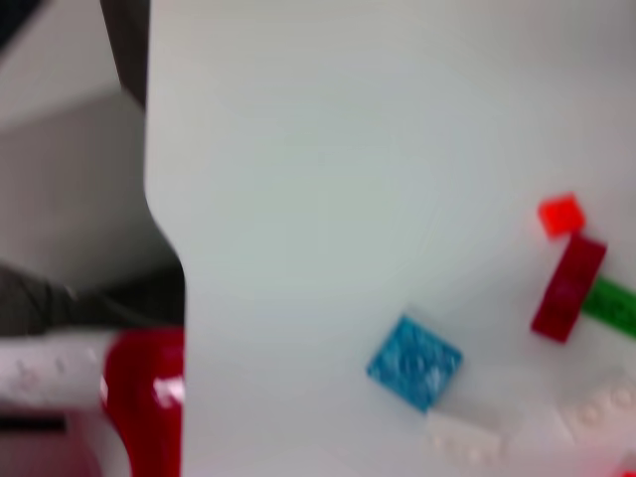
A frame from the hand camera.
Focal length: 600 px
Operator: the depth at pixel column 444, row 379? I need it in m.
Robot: about 0.27 m
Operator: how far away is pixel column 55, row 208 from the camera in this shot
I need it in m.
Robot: about 0.74 m
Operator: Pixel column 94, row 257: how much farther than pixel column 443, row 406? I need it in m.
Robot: about 0.61 m
